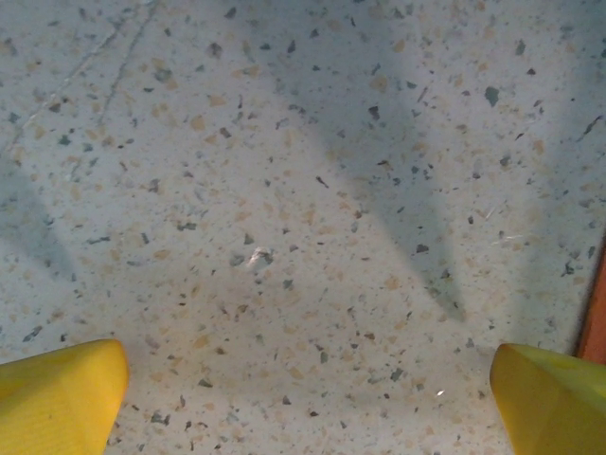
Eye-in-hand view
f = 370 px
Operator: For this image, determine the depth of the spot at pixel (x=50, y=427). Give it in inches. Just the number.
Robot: 2.7
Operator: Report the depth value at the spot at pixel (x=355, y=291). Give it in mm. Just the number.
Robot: 96
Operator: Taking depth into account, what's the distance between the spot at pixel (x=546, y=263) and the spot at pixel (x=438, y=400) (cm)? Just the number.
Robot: 4.6
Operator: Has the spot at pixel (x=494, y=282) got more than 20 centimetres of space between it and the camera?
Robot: No.
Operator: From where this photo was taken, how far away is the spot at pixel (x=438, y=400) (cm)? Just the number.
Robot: 10.0
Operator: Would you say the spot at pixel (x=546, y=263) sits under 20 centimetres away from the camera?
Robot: Yes.
